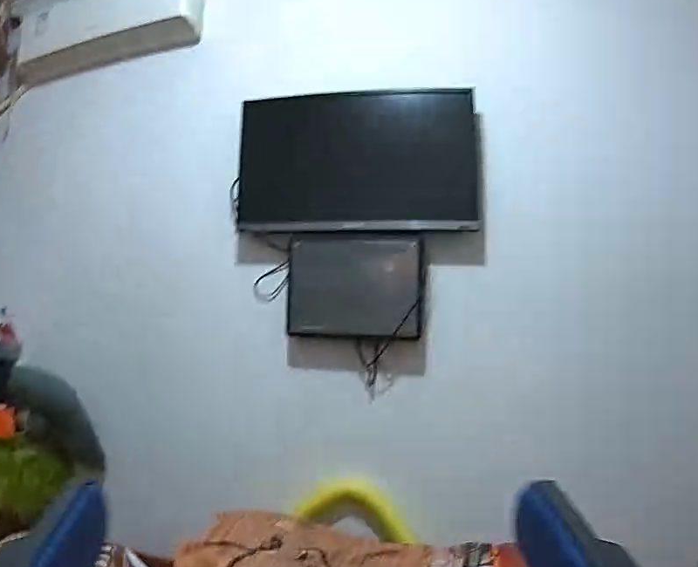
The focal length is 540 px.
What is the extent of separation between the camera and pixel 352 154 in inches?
62.55

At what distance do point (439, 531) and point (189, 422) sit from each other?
88.0 cm

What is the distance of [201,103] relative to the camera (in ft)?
5.864

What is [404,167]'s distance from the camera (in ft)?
5.107

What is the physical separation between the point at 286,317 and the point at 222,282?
275mm

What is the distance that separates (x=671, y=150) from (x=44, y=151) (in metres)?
2.311

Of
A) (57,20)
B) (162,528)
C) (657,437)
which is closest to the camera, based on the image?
(657,437)

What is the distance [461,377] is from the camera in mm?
1541

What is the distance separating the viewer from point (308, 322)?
1564 millimetres

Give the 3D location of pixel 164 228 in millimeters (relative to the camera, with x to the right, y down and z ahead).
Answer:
(-626, -195, 1766)

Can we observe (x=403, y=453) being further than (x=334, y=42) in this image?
No

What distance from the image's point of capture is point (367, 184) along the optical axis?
1.570 metres

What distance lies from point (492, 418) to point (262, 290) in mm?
805

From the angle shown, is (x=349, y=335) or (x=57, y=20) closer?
(x=349, y=335)

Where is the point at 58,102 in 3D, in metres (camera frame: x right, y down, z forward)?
(-1.185, -0.792, 1.934)

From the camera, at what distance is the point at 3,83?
202.0 cm

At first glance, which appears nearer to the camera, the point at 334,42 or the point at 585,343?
the point at 585,343

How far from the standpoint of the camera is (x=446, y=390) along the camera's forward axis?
1.546m

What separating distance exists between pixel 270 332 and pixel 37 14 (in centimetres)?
177.9

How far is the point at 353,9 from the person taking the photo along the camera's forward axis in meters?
1.715

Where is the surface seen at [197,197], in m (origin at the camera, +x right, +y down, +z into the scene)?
(-0.503, -0.296, 1.753)

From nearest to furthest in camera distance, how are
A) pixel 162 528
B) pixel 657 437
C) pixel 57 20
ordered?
pixel 657 437 → pixel 162 528 → pixel 57 20

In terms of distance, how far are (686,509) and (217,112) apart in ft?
6.699
